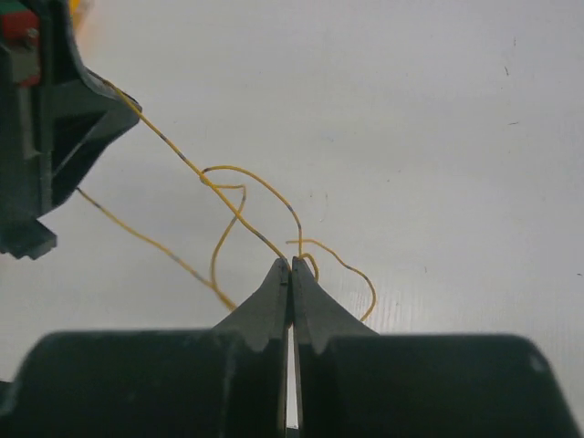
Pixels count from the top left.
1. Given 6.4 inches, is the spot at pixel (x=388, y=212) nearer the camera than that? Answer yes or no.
No
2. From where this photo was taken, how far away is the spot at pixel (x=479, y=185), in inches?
That's 15.2 inches.
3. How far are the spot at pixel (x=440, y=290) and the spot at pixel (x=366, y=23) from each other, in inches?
roughly 13.2 inches
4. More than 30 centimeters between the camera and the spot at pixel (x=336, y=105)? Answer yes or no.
Yes
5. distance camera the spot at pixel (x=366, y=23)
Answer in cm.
Around 44.4 centimeters.
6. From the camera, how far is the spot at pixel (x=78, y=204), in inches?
That's 15.8 inches.
